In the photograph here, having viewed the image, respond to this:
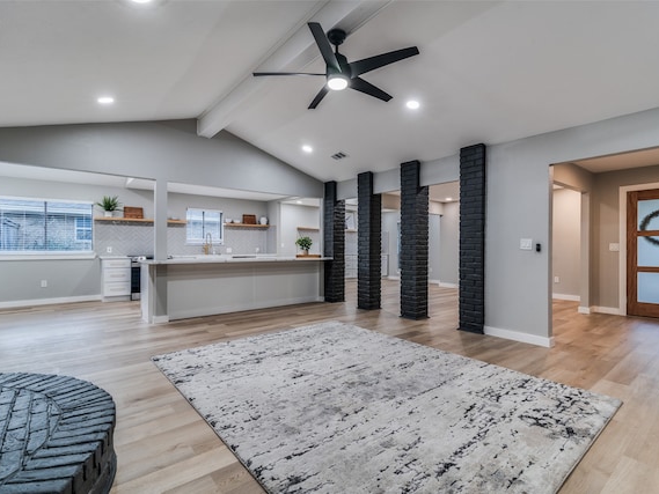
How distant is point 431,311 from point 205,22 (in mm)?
5056

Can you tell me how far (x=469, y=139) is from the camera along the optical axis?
4.37 metres

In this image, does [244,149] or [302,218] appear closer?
[244,149]

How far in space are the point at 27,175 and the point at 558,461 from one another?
856 centimetres

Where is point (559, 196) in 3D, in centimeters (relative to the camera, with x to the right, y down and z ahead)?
(478, -106, 706)

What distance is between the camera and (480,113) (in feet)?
12.5

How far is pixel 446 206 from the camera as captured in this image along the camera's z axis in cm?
963

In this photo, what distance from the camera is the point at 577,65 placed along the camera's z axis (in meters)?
2.83

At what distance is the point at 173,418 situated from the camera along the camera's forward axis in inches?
93.4

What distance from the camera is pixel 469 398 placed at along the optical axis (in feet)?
8.32

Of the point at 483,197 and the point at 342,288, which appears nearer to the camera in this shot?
the point at 483,197

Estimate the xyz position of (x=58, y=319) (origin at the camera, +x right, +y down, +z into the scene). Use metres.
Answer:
(-4.08, 1.10, 5.43)

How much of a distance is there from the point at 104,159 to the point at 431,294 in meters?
6.61

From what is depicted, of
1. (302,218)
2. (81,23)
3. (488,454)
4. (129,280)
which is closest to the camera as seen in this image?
(488,454)

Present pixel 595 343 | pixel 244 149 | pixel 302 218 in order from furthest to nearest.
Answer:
pixel 302 218
pixel 244 149
pixel 595 343

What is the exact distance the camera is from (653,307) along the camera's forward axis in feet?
17.6

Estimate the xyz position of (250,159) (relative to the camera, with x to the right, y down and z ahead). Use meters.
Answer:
(-1.36, -1.53, 6.11)

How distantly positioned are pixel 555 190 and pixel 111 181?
8.90m

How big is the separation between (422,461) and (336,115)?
12.9 ft

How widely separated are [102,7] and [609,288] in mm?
7521

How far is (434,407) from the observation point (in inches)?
94.7

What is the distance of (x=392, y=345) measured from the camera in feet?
12.9

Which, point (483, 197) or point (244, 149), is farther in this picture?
point (244, 149)
